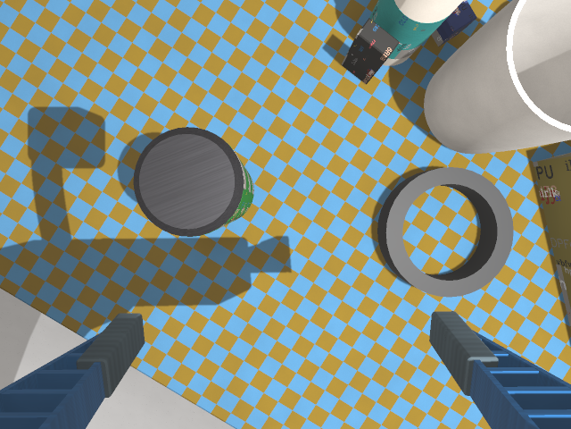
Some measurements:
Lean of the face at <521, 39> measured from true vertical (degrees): 3°
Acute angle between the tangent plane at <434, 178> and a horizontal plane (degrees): 0°
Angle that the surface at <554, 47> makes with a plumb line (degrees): 2°
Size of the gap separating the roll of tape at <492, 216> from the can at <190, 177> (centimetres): 11 cm
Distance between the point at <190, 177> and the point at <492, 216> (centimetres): 24 cm
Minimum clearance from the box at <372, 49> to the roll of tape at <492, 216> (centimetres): 8 cm
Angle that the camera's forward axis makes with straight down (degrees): 3°
